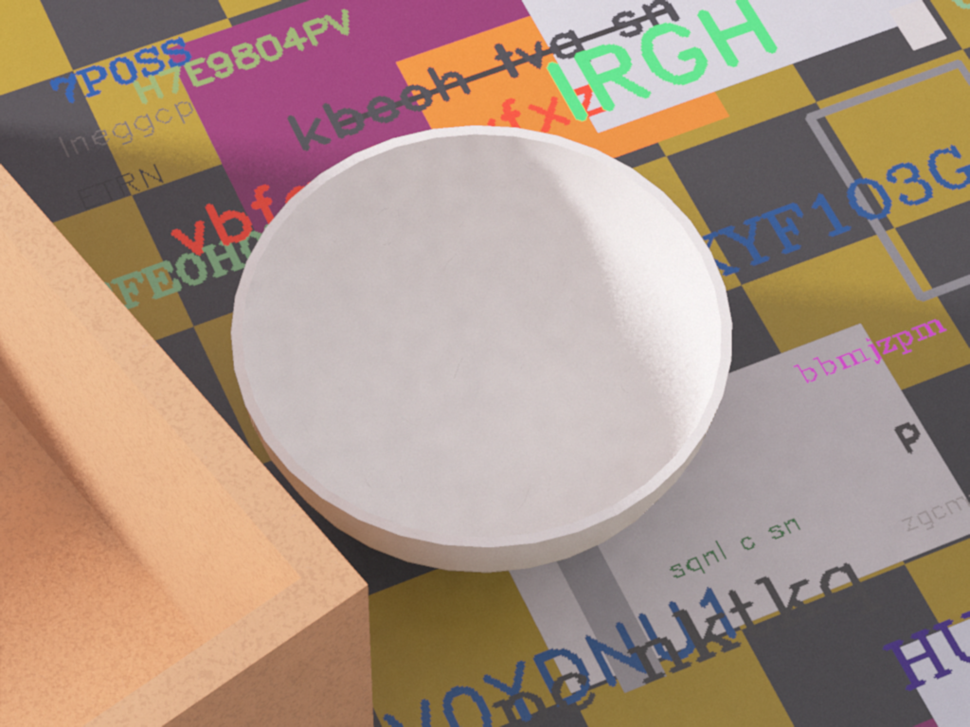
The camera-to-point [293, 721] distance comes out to 807 mm.
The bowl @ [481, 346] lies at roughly 951 mm from the camera.
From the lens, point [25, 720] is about 885 mm away.
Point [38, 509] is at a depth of 921 mm.
